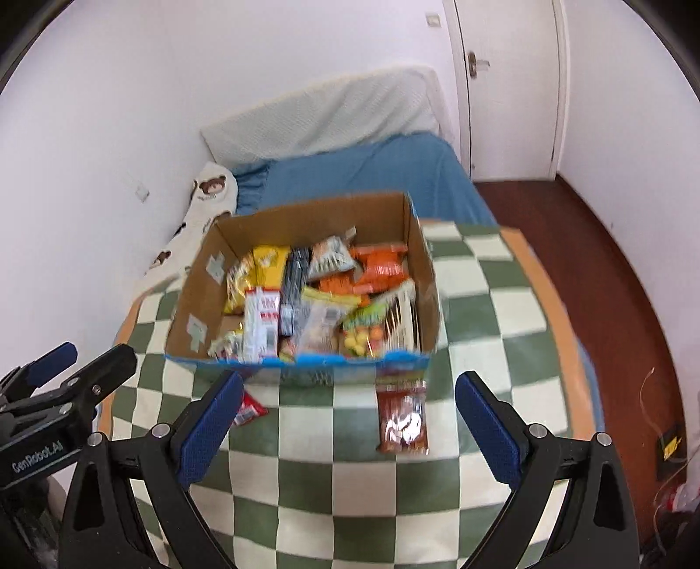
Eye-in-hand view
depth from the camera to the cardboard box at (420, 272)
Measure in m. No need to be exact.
About 0.34m.
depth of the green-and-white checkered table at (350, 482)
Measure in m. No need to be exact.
About 0.27m.
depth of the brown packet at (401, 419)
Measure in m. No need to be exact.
About 0.30m.
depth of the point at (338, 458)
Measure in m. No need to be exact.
About 0.29m.
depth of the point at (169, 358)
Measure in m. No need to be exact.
About 0.28m.
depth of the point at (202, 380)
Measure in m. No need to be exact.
About 0.37m.
